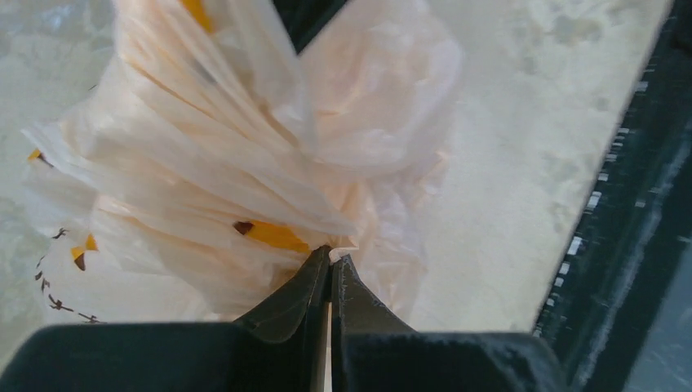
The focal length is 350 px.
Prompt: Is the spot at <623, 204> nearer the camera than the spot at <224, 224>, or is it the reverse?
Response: spot at <224, 224>

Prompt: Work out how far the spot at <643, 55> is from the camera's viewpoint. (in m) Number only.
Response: 0.321

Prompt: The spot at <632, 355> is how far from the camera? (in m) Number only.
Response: 0.338

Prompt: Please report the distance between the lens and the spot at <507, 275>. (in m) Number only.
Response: 0.322

